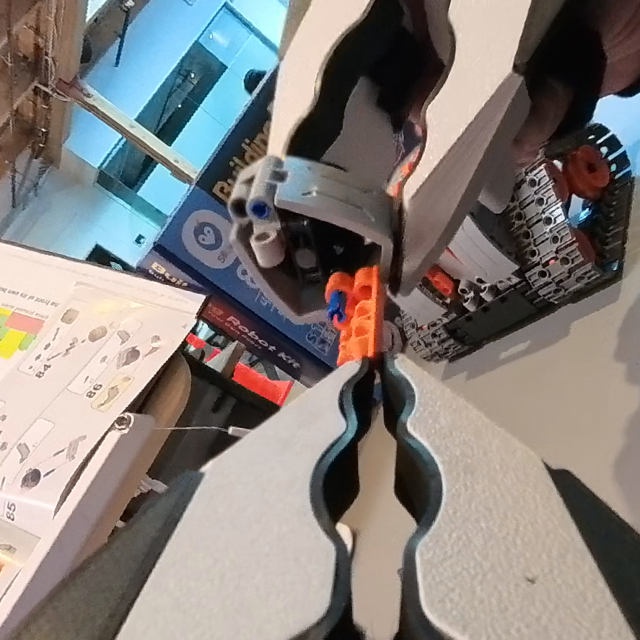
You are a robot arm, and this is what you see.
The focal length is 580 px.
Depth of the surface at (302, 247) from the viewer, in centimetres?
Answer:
17.8 cm.
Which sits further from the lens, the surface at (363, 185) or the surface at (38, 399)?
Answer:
The surface at (38, 399).
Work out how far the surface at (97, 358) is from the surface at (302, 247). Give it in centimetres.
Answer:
31.7 cm.
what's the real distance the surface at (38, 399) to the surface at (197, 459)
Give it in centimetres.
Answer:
118.4 cm.
